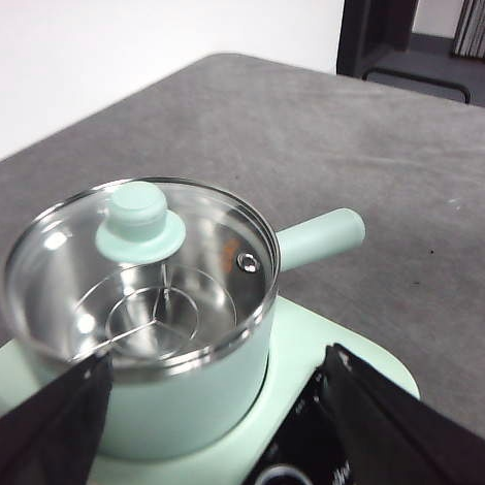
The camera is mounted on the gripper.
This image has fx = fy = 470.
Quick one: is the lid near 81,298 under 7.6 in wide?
Yes
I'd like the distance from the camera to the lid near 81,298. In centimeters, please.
30.7 cm
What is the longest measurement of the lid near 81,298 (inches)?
6.1 in
